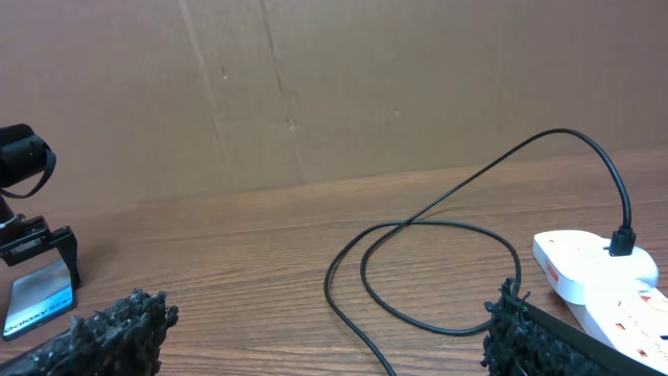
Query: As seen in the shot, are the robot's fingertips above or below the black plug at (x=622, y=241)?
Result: In the shot, the robot's fingertips are below the black plug at (x=622, y=241).
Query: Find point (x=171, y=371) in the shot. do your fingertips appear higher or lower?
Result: The fingertips are higher in the shot.
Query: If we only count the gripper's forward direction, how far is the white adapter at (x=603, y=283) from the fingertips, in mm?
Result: Something like 135 mm.
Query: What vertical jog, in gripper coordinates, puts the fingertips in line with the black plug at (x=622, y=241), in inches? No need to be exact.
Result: It's 3 in down.
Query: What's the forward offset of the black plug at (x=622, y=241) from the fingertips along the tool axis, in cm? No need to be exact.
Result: Around 15 cm forward.
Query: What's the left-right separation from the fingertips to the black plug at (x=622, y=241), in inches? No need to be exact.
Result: Probably 9 in right.
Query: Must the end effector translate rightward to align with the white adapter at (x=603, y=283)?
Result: Yes.
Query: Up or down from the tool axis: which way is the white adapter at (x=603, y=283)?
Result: You'd move down.
